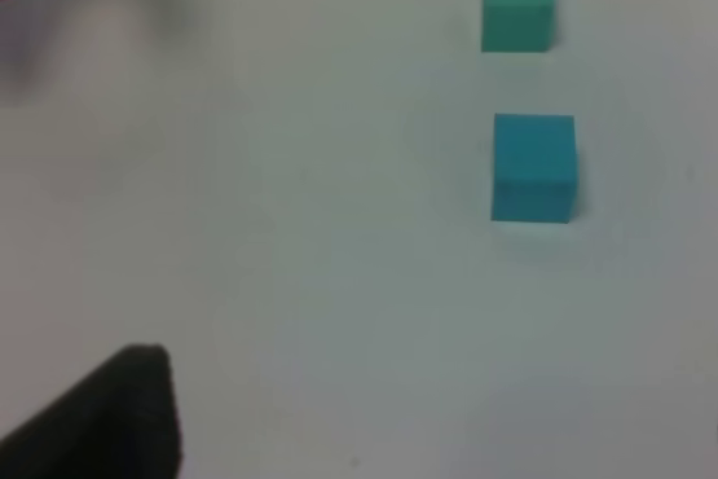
**Question:** To back off from the teal-green block at [518, 1], should the gripper slide right or left? Answer in JSON.
**Answer:** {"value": "left"}

**Question:** Toward which side edge of the image should the blue block at [533, 168] be moved to line up with the gripper? Answer in JSON.
**Answer:** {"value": "left"}

**Question:** With respect to the picture, does the teal-green block at [518, 1] head down or up to reach the blue block at [533, 168]? Answer in JSON.
**Answer:** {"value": "down"}

